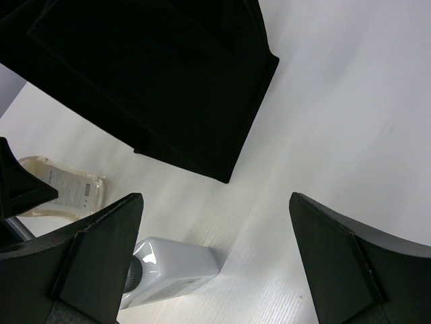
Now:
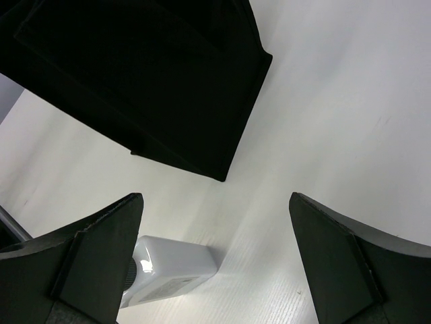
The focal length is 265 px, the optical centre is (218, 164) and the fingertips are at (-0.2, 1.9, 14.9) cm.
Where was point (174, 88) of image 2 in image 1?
[182, 89]
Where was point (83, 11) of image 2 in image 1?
[96, 9]
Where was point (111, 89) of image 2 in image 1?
[121, 89]
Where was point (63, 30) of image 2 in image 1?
[76, 28]
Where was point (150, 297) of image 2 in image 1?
[153, 298]
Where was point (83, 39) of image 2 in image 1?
[95, 38]
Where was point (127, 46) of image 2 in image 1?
[139, 46]
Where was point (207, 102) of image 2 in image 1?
[214, 103]
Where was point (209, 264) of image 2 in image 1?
[211, 266]
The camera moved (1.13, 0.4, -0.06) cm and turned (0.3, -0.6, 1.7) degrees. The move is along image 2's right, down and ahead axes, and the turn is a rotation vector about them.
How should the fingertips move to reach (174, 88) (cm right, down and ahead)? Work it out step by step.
Same point in image 1: (182, 89)
Lens distortion: small
Without the rotation = (182, 89) rotated by (-0.3, 0.6, -1.7) degrees = (183, 92)
Parallax in x = 183 − 174 = 9 px, too small to triangulate
Depth by eye ≈ 31.5 cm
Right of the camera ≈ -5.3 cm
Down from the camera ≈ -9.2 cm
Offset = (right, down, depth) − fingertips = (-5.3, -9.2, 31.5) − (-0.2, 1.9, 14.9) = (-5.1, -11.1, 16.6) cm
If I closed now, would that point be between the fingertips? no
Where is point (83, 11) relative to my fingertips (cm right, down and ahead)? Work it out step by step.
Same point in image 1: (96, 9)
Lens distortion: small, but the parallax is too slight for a reliable depth
Depth by eye ≈ 22.3 cm
Right of the camera ≈ -11.6 cm
Down from the camera ≈ -13.1 cm
Offset = (right, down, depth) − fingertips = (-11.6, -13.1, 22.3) − (-0.2, 1.9, 14.9) = (-11.4, -15.0, 7.4) cm
If I closed now, would that point be between the fingertips? no
